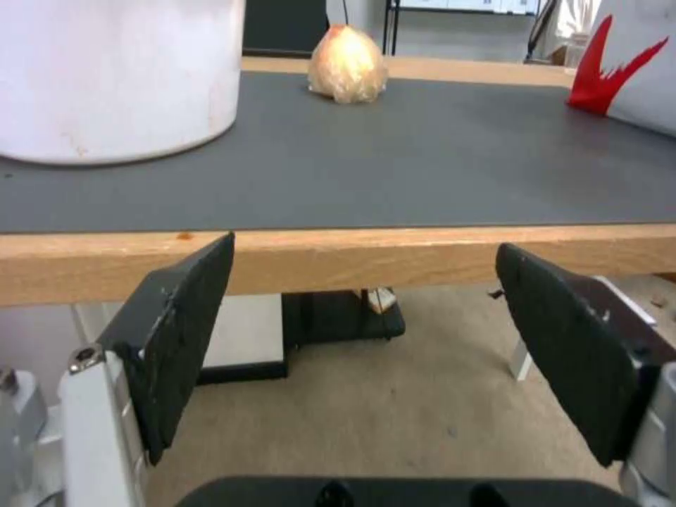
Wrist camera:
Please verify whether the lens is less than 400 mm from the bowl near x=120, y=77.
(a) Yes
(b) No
a
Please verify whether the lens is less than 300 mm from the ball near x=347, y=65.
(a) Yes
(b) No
b
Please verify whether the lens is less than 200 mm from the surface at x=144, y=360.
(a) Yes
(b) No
a
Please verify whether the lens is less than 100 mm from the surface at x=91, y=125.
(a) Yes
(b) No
b
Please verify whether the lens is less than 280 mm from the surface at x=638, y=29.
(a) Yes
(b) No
b
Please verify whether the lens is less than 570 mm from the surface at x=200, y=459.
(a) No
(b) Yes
a
